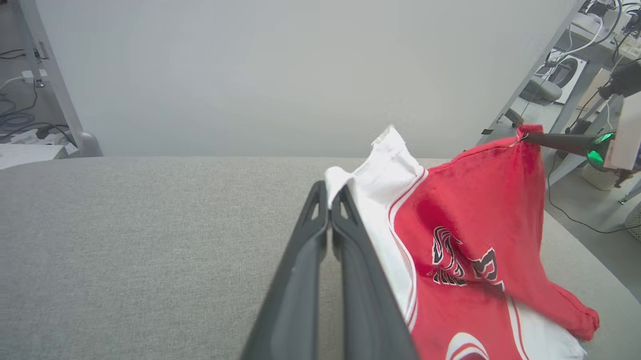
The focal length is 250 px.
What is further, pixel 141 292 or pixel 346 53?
pixel 346 53

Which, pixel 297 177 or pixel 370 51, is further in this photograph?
pixel 370 51

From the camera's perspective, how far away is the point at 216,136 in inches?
25.92

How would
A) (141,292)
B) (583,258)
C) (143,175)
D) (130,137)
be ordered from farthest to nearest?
(130,137)
(583,258)
(143,175)
(141,292)

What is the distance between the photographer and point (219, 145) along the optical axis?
26.76 inches

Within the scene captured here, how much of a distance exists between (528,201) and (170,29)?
0.691m

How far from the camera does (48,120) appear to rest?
92.9 cm

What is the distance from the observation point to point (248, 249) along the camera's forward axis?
0.307 m

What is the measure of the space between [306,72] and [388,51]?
0.205 meters

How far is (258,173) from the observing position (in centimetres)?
43.0

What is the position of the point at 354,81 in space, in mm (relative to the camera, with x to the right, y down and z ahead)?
(90, -231, 622)

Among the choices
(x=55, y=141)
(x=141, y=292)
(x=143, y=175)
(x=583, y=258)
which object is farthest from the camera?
(x=55, y=141)

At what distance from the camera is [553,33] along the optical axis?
622 mm

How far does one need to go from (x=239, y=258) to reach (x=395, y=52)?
570 millimetres

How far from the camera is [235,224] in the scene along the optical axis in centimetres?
33.1

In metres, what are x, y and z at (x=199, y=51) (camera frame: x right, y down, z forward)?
(-0.255, -0.257, 0.516)

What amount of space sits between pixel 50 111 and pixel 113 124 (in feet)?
2.395

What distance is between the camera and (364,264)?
0.219 feet

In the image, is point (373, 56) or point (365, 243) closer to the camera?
point (365, 243)

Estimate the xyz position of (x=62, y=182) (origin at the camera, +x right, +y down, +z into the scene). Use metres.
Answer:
(-0.370, 0.016, 0.336)

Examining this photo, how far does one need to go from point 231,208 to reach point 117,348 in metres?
0.187

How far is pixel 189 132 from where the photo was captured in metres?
0.638

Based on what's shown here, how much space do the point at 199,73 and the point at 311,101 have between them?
0.884 feet
